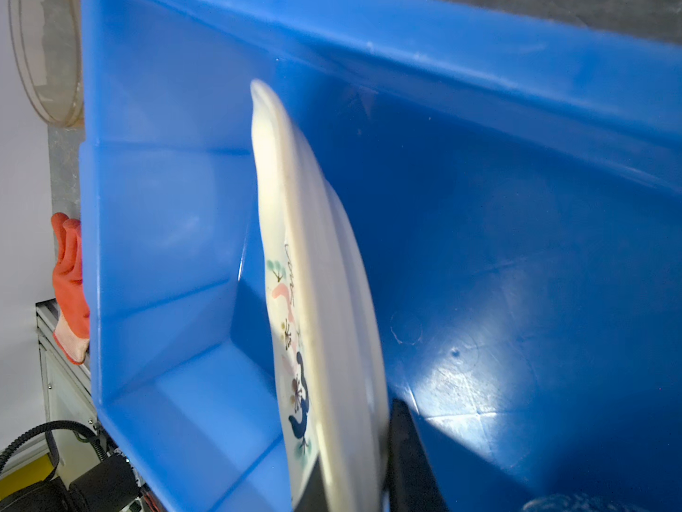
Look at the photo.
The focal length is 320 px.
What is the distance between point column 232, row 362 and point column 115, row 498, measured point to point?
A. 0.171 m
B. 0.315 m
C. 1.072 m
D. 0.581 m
B
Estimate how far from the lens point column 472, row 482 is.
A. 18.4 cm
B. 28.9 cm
A
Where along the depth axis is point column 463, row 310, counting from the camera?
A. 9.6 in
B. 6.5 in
B
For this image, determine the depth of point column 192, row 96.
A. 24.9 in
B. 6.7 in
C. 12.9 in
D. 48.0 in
B
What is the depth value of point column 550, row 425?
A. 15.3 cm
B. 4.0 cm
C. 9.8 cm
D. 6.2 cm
A
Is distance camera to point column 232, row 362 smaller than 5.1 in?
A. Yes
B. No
B
